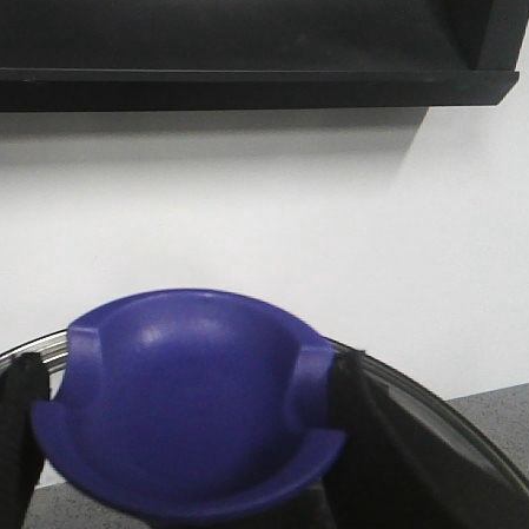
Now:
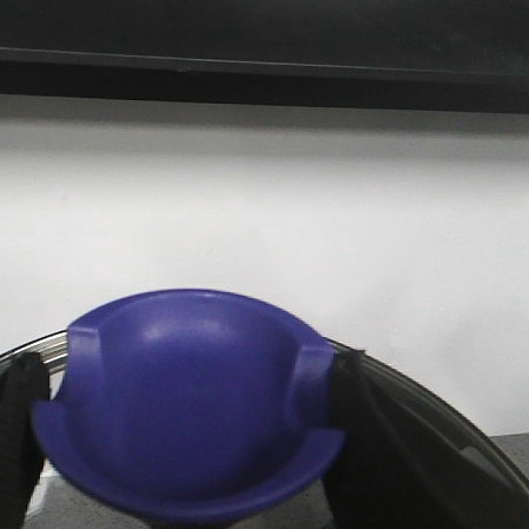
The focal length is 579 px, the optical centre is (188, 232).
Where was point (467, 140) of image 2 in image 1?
[332, 135]
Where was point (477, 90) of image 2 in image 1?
[325, 87]
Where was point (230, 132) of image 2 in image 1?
[101, 140]
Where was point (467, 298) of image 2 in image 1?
[350, 284]
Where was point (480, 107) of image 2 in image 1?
[330, 103]
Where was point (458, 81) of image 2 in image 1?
[306, 80]
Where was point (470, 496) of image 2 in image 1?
on the gripper
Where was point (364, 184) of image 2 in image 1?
[240, 182]
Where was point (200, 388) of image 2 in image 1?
moved
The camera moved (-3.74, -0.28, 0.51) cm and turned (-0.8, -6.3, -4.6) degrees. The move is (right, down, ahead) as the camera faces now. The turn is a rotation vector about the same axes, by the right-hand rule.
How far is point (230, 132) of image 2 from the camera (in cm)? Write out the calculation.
Same point in image 1: (101, 140)
Lens distortion: small
Corrected for the turn = (101, 140) rotated by (0.8, 6.3, 4.6) degrees = (173, 129)
Disparity in x = 173 - 230 = -57 px
Pixels from centre = 173 - 188 = -15 px
Depth = (focal length * move right - pixels from centre * move ahead) / disparity = (579 * (-3.74) - (-15) * 0.51) / (-57) = (-2165.46 - (-7.65)) / (-57) = -2157.81 / (-57) = 37.9 cm
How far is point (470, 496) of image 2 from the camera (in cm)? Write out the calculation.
Same point in image 1: it moves with the camera, so can't triangulate
Depth ~ 7.1 cm
